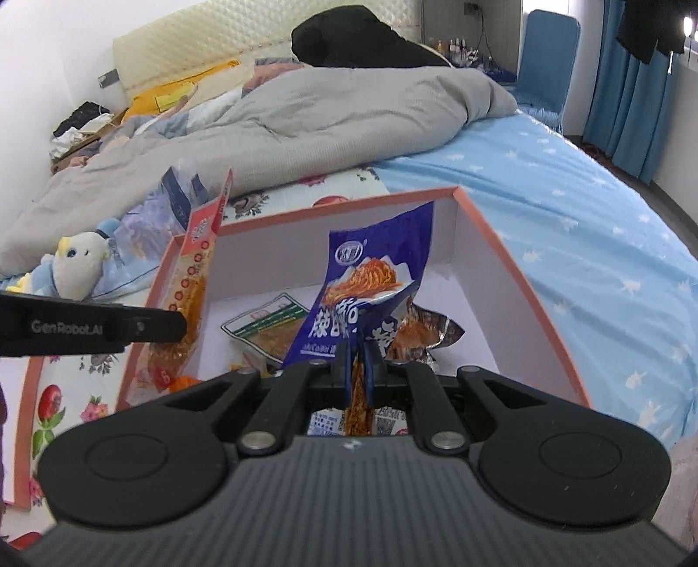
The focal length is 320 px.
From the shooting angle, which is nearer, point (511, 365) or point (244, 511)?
point (244, 511)

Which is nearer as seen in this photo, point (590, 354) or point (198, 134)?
point (590, 354)

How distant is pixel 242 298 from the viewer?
16.20 inches

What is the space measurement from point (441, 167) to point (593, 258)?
325 mm

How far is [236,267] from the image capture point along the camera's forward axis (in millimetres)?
378

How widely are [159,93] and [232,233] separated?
1546 mm

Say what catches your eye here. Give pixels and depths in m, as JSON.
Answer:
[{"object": "box", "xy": [512, 268], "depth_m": 0.252}, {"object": "blue packet", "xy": [371, 279], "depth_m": 0.158}, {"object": "bed", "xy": [589, 210], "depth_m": 0.468}]

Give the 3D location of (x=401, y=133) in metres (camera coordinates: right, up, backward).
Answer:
(0.093, 0.268, -0.592)

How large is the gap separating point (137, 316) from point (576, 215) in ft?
1.95

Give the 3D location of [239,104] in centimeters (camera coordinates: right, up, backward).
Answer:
(-31.1, 45.2, -76.3)

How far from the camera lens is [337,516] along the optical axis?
38 millimetres

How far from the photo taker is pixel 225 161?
54.9cm

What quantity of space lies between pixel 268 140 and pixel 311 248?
39.5cm

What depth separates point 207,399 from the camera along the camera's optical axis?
0.07m

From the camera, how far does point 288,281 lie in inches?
15.96

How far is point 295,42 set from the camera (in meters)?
1.02

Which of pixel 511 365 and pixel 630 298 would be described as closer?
pixel 511 365

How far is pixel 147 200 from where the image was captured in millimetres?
453
